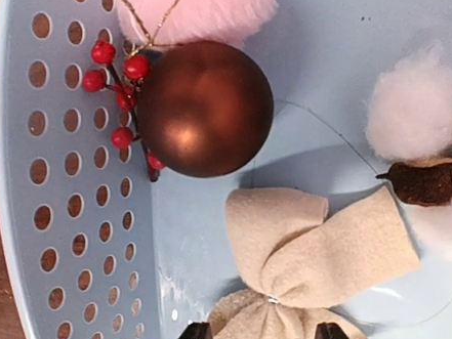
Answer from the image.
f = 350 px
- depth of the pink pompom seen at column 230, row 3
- The estimated depth of the pink pompom seen at column 230, row 3 from the camera is 10.5 centimetres.
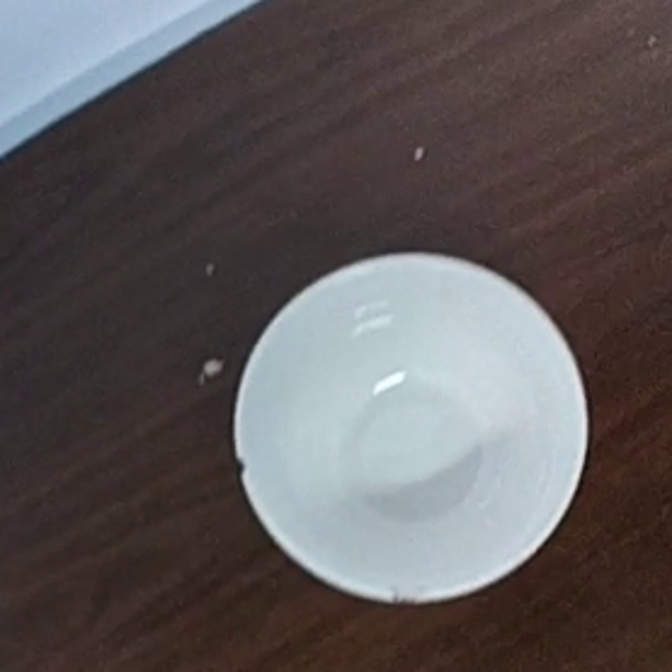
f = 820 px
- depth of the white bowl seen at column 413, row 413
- The estimated depth of the white bowl seen at column 413, row 413 from the camera is 31.1 centimetres.
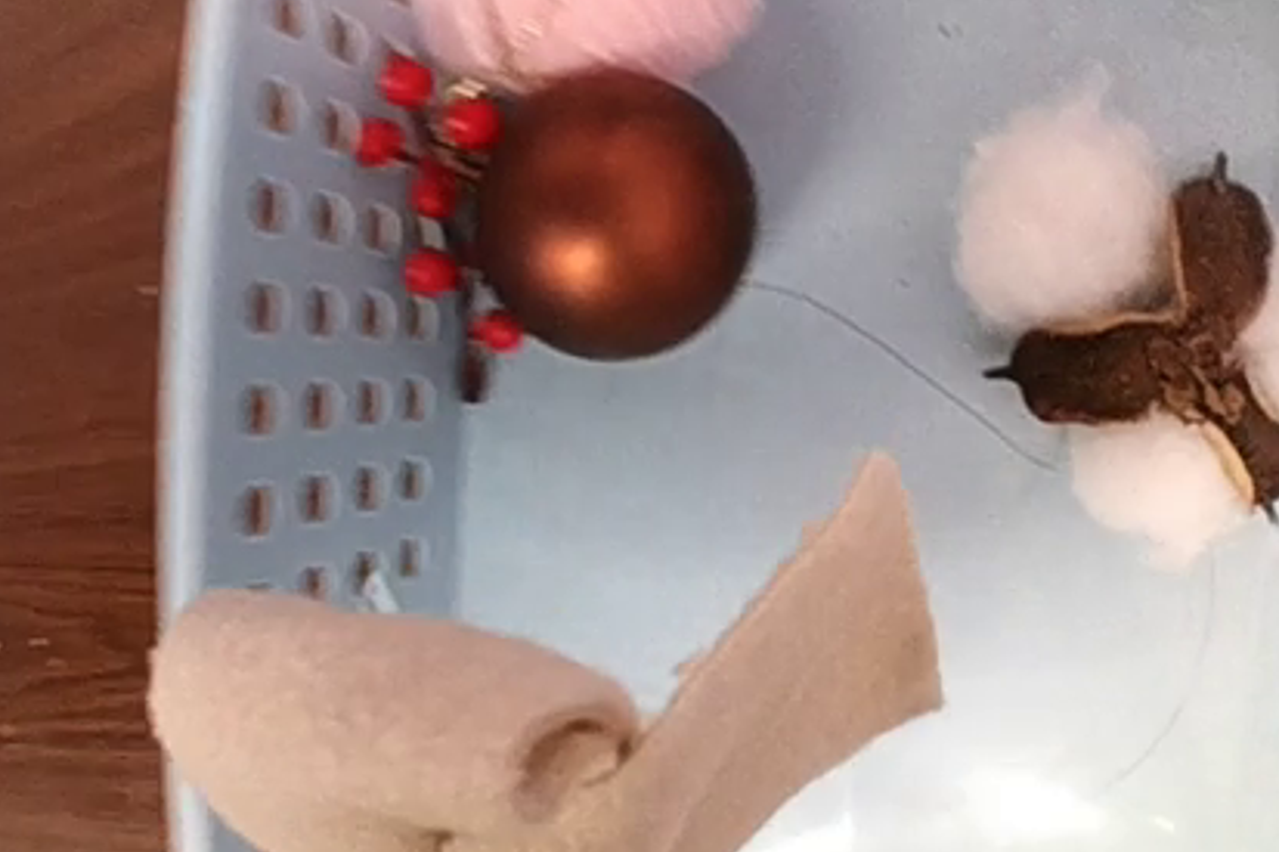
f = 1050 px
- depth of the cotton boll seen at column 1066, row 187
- The estimated depth of the cotton boll seen at column 1066, row 187 from the camera is 14.8 centimetres.
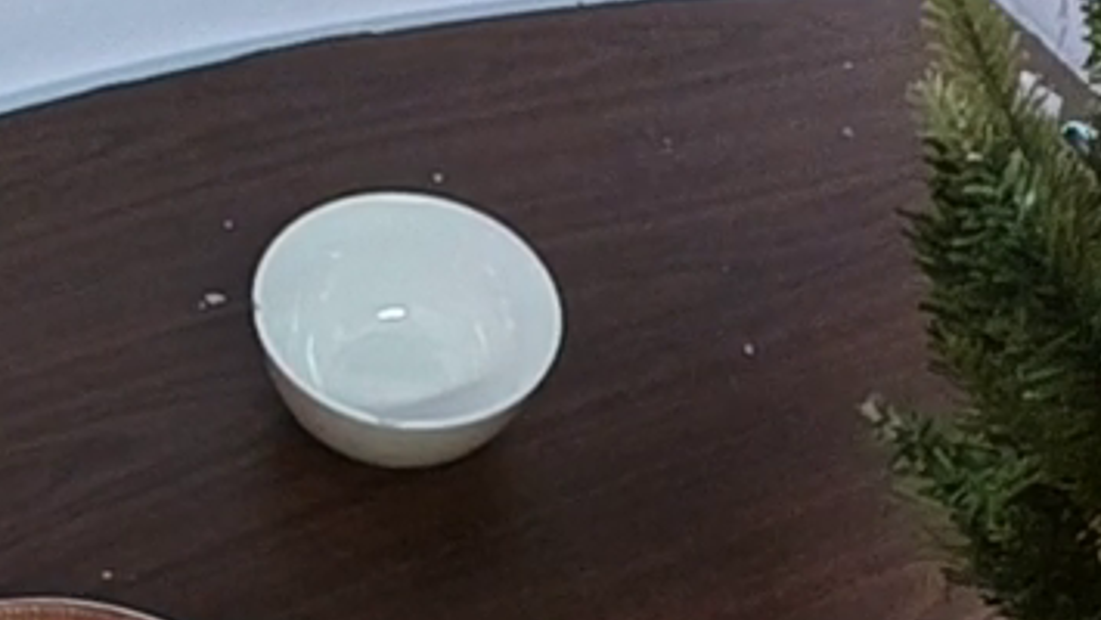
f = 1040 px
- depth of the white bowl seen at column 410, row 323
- The estimated depth of the white bowl seen at column 410, row 323 from the camera is 43.7 centimetres.
